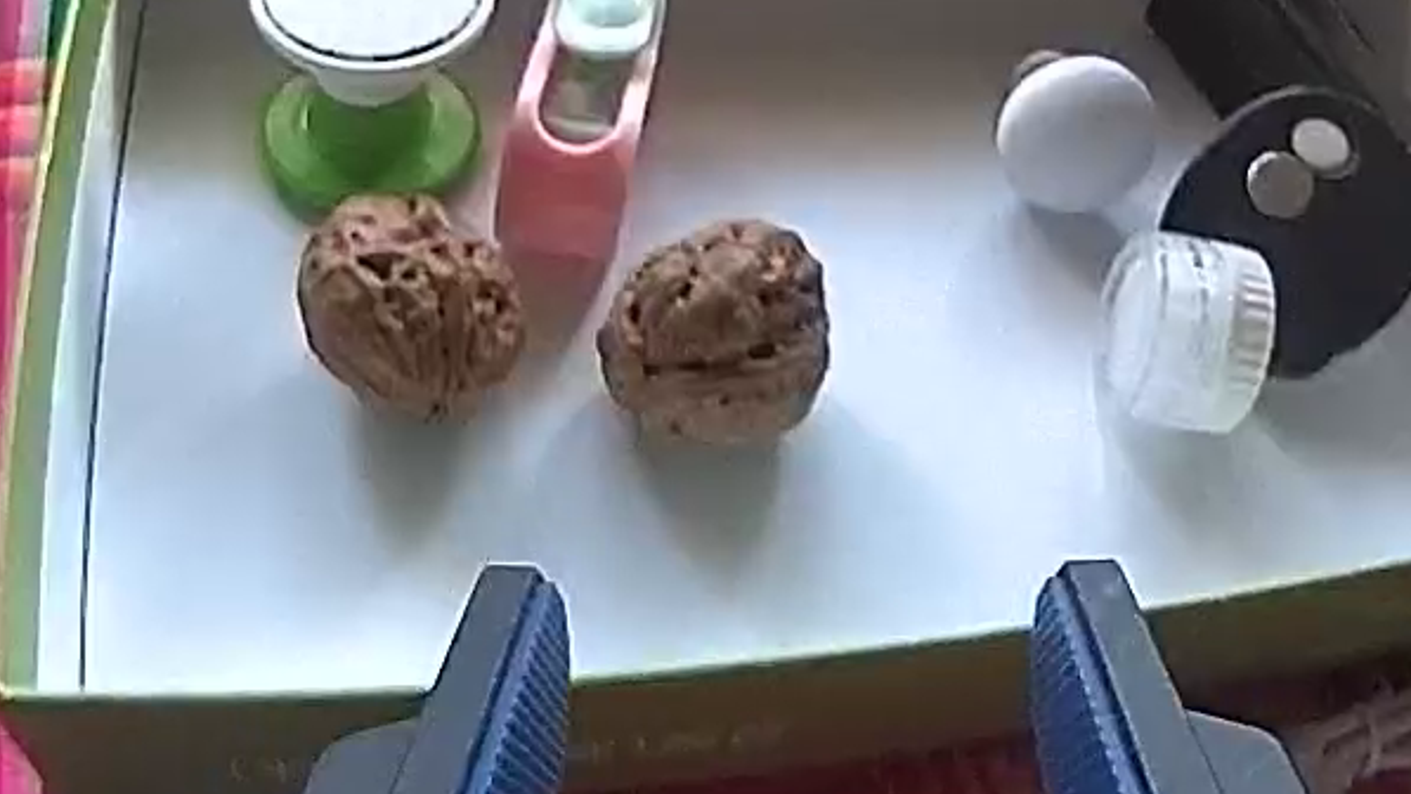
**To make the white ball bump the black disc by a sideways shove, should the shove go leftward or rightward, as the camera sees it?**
rightward

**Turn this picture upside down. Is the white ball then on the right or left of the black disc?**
right

